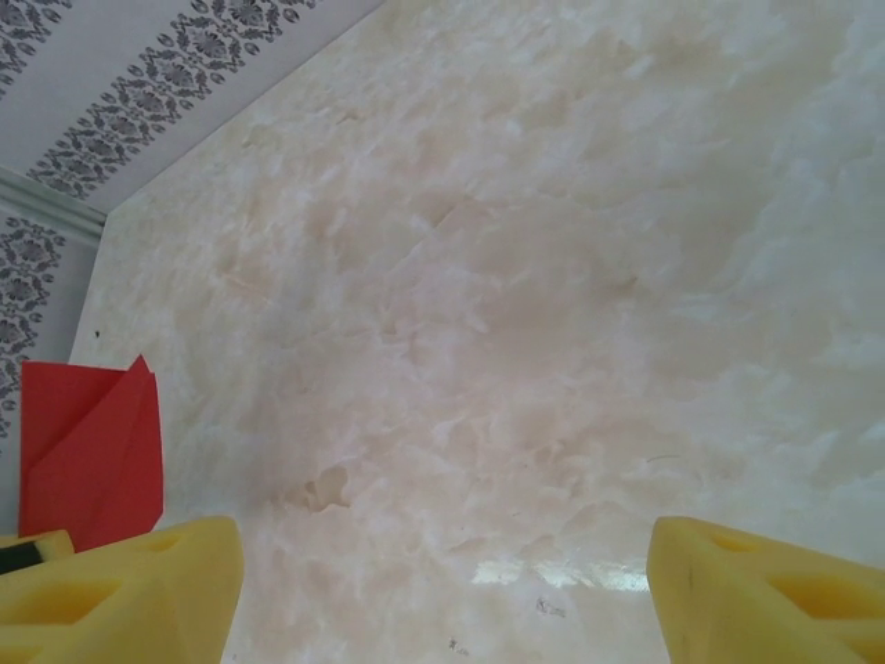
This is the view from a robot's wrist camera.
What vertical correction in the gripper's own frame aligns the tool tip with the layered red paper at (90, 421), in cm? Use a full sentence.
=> For the arm to point straight at the layered red paper at (90, 421), its up/down shift in the tool frame is 9.3 centimetres down.
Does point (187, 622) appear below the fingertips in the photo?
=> Yes.
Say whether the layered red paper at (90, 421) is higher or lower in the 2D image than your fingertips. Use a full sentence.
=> The layered red paper at (90, 421) is higher in the 2D image.
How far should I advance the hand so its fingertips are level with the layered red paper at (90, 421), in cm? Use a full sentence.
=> Ignoring sideways offset, the layered red paper at (90, 421) is ahead of the fingertips along the gripper's pointing direction by 17.2 centimetres.
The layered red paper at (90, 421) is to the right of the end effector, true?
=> No
